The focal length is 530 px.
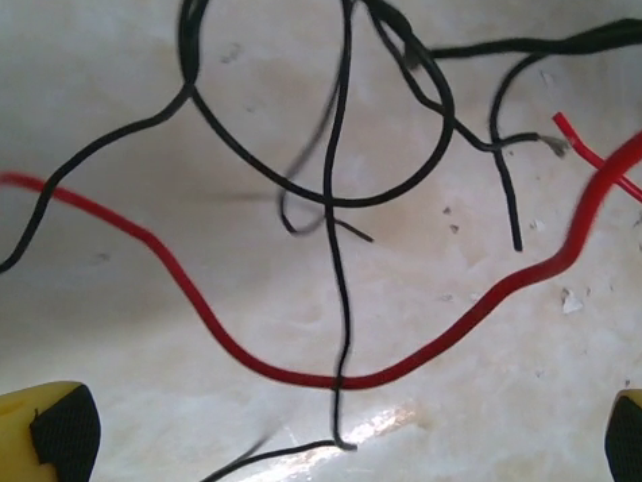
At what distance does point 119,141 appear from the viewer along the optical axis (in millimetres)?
172

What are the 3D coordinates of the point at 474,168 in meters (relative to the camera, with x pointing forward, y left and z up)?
(0.238, -0.070, 0.033)

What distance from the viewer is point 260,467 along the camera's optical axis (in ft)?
0.610

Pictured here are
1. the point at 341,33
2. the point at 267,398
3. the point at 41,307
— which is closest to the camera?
the point at 41,307

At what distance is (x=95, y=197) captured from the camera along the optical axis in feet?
0.551

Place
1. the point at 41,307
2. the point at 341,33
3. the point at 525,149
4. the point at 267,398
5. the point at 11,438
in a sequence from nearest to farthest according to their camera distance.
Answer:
the point at 11,438 → the point at 41,307 → the point at 267,398 → the point at 341,33 → the point at 525,149

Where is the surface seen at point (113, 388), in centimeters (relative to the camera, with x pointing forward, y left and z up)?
(16.7, 6.3, -4.5)

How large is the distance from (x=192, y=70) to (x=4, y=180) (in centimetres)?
6.8

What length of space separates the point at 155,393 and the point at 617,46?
0.297 m

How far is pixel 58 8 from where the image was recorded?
0.166 m

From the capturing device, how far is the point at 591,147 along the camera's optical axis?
27.7cm

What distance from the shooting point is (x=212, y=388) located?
181mm

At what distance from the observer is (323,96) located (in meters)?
0.206

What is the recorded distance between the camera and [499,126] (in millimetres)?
248

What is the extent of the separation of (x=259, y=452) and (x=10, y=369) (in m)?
0.082

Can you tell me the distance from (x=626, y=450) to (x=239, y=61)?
0.166 metres

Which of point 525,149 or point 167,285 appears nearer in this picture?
point 167,285

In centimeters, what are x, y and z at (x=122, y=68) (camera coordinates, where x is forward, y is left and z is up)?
(17.4, 6.5, 5.6)

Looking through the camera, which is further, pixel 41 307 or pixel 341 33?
pixel 341 33

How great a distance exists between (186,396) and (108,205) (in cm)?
6.6

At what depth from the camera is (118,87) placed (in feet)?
0.567

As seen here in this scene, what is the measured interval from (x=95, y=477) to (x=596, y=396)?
0.757 feet

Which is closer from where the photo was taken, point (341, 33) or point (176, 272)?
point (176, 272)
